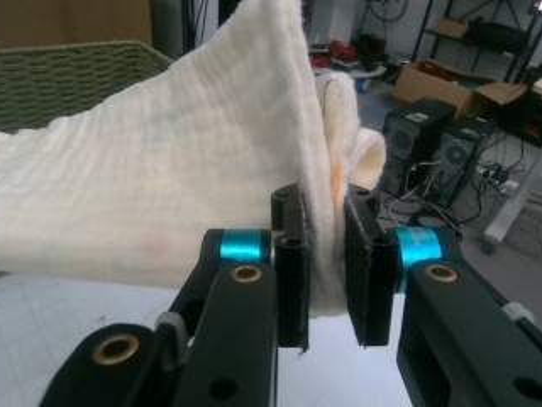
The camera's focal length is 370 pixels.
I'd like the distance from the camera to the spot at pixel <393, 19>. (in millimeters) 3042mm
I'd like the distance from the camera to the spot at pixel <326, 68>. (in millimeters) 2771mm
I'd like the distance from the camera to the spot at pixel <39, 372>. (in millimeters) 271mm
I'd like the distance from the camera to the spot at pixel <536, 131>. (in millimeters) 2306mm
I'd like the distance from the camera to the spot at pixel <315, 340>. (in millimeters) 314mm
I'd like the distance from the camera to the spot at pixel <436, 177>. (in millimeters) 1600mm
